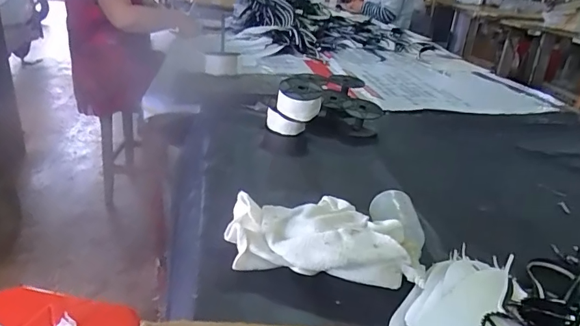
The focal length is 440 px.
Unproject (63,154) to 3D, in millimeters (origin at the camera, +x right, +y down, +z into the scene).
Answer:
(-1278, -46, 2482)

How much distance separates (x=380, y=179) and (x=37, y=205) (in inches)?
71.61

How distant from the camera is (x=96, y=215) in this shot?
196.0 centimetres

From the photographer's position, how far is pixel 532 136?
3.521 ft

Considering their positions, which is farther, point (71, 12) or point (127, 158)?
point (127, 158)

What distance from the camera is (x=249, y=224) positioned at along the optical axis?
1.919 ft

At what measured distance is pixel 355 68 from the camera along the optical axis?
1.62 meters

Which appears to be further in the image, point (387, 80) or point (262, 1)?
point (262, 1)

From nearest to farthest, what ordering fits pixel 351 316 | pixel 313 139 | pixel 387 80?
pixel 351 316, pixel 313 139, pixel 387 80

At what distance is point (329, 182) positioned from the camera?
0.91 metres

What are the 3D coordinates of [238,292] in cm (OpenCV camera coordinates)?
(-6.2, 15.7, 53.2)

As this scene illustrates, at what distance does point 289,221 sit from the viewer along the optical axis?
0.58 meters

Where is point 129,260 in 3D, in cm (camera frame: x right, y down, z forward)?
(-65.2, 39.8, 179.2)

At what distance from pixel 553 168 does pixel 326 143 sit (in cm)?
51.1

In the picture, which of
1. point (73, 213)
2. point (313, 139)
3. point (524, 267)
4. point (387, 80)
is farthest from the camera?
point (73, 213)

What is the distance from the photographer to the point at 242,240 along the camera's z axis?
0.55 m

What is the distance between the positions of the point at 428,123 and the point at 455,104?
0.17 metres

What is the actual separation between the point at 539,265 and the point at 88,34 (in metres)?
1.72

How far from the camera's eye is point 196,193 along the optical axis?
2.804ft

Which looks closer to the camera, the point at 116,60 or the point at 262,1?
the point at 116,60

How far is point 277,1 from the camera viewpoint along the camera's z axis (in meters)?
2.00

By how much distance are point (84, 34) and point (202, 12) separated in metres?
0.95

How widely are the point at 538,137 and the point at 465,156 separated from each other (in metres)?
0.17
